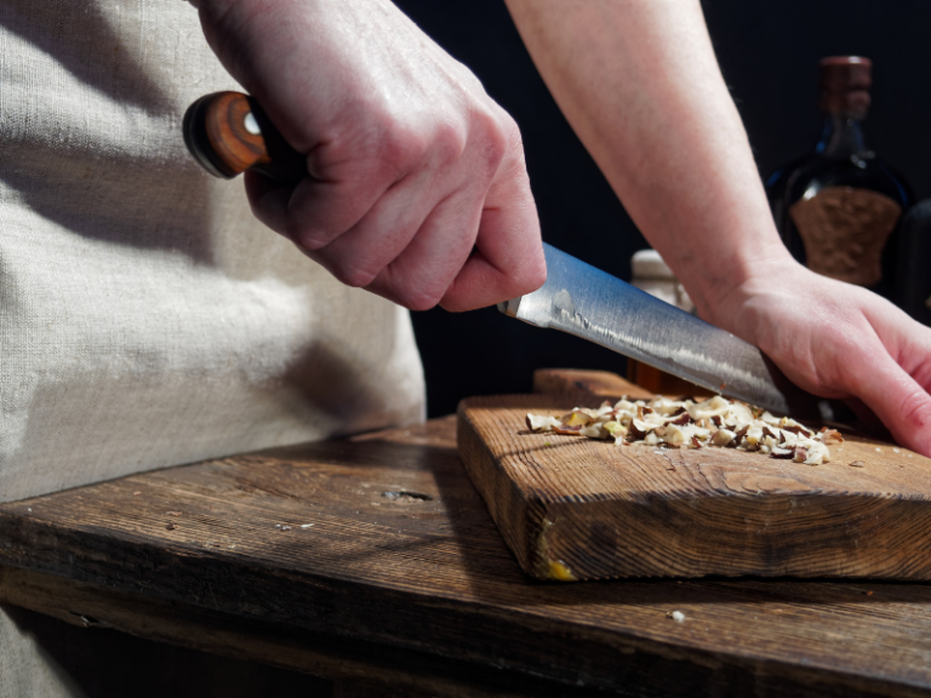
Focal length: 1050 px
Operator: Between the wooden knife handle and the knife at column 547, row 305, which is at greater depth?
Robot: knife
Operator: Between the pile of chopped nuts and the glass bottle at column 841, row 189, which is at greater depth?
Robot: glass bottle
Operator: Width of the glass bottle at column 841, row 189 please. (in cm) Digits only.
Robot: 10.3
Operator: Could a parallel gripper set to 1 centimetre close around the wooden knife handle? Write 1 for yes and 0 for no.
Robot: 0
Operator: Is the knife at column 547, row 305 small enough across to fit a 6 centimetres opening? Write 1 for yes and 0 for no.
Robot: 1
Operator: Can you estimate how long the pile of chopped nuts is (cm)? Digits only.
Robot: 13.4
